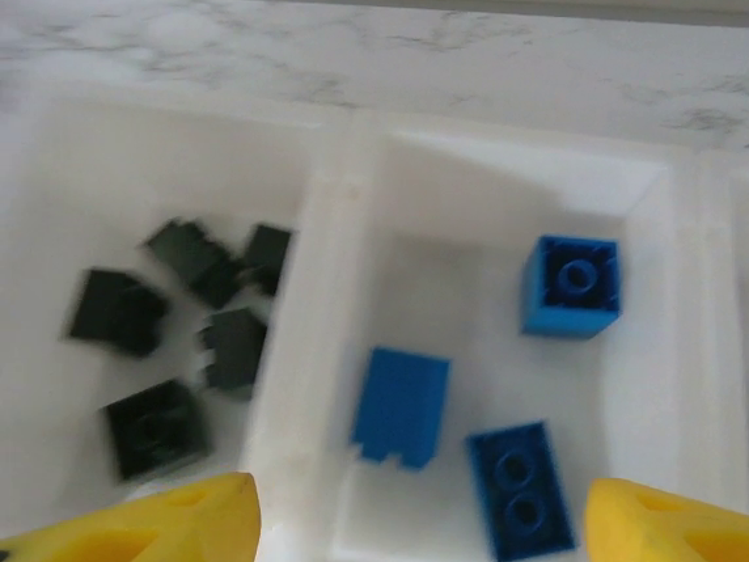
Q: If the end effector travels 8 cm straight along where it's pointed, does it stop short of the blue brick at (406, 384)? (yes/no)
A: yes
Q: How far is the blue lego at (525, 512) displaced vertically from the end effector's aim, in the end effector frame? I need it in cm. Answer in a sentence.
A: In the wrist view, the vertical jog that puts the tool tip in line with the blue lego at (525, 512) is 8.0 cm down.
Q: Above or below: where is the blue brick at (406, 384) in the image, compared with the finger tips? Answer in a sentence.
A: The blue brick at (406, 384) appears above the finger tips in the image.
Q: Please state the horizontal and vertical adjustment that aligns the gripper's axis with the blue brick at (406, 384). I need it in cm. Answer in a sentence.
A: The sideways and vertical offset from the gripper's axis to the blue brick at (406, 384) is 0.6 cm left and 3.8 cm down.
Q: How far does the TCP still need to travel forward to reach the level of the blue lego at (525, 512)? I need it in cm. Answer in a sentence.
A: Along where the gripper points, the separation between its tips and the blue lego at (525, 512) is 7.3 cm.
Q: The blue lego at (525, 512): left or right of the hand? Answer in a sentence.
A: Horizontally, the blue lego at (525, 512) is offset from the gripper to the right.
